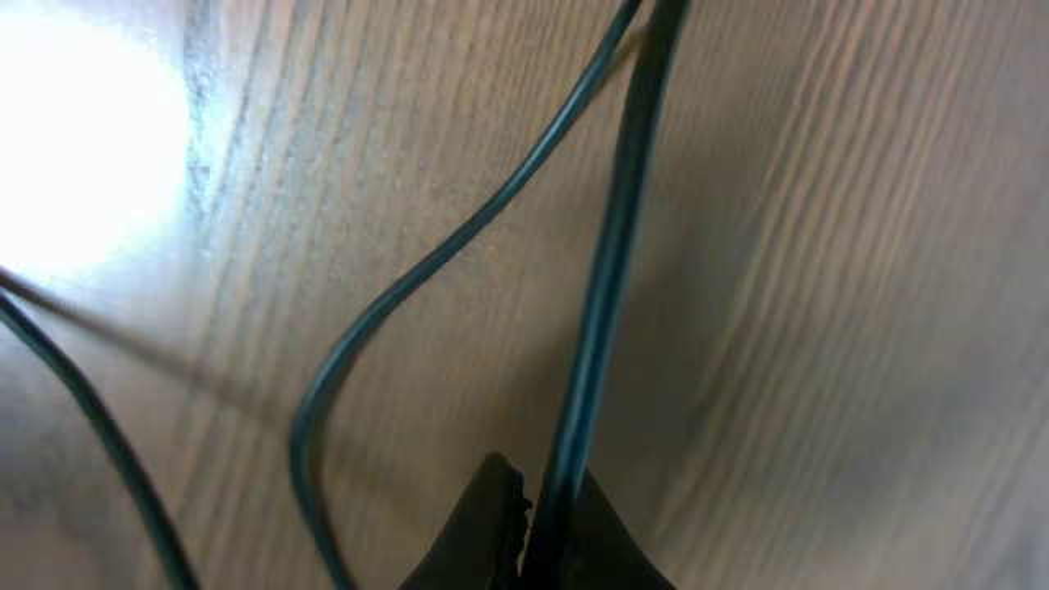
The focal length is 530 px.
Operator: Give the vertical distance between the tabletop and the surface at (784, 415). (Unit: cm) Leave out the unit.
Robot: 0
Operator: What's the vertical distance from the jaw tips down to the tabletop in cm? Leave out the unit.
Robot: 9
